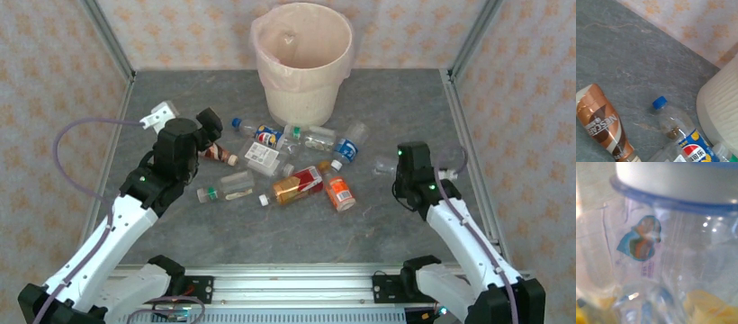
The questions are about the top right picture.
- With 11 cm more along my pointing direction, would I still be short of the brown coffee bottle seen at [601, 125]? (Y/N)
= Y
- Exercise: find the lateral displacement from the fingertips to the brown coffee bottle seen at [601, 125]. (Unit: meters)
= left: 0.101
